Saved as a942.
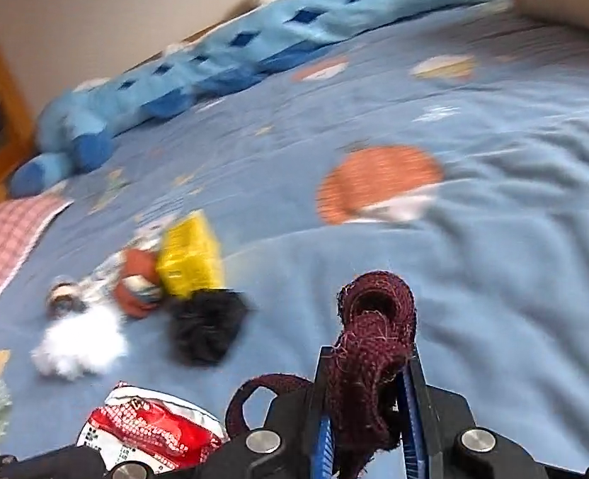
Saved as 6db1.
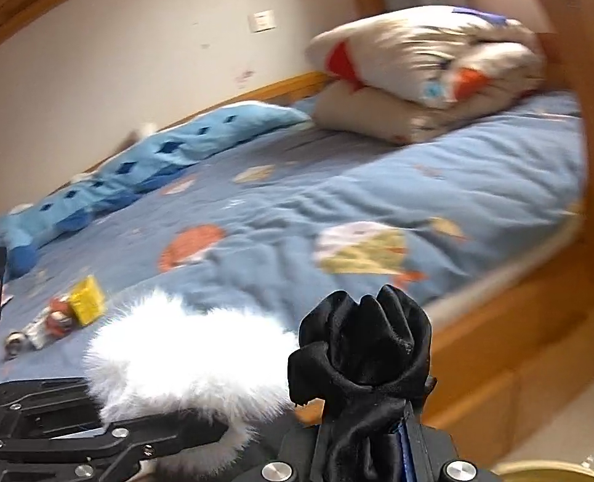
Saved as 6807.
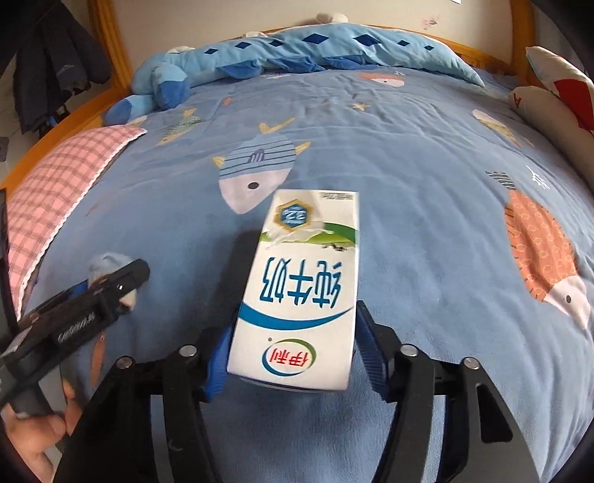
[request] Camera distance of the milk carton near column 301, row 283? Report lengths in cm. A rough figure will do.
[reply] Maybe 10 cm.
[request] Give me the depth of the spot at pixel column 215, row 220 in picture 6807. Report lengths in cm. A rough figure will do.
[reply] I'd estimate 19 cm.
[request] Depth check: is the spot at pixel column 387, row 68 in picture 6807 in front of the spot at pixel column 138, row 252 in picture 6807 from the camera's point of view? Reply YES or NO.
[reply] NO
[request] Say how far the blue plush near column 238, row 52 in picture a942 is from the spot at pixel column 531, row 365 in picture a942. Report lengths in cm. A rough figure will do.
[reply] It comes to 107 cm.
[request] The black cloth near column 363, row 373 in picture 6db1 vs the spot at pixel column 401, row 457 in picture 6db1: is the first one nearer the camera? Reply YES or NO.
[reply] NO
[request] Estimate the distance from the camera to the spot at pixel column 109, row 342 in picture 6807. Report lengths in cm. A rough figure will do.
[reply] It's 13 cm away.
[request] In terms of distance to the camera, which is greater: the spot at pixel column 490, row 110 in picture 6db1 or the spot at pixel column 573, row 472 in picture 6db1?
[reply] That's the spot at pixel column 490, row 110 in picture 6db1.
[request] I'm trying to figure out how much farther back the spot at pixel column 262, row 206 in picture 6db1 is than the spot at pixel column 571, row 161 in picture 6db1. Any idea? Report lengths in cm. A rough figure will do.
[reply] Depth difference is 27 cm.
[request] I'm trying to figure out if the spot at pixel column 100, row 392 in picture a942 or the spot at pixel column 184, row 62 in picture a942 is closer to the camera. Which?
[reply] The nearer one is the spot at pixel column 100, row 392 in picture a942.
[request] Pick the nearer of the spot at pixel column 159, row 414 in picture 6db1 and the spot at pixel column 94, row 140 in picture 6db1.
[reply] I'd say the spot at pixel column 159, row 414 in picture 6db1.
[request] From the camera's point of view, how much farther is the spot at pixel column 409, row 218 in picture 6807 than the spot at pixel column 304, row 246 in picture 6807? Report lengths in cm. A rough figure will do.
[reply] About 5 cm.
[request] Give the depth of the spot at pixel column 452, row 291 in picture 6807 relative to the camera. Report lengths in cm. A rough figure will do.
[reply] Estimated at 12 cm.
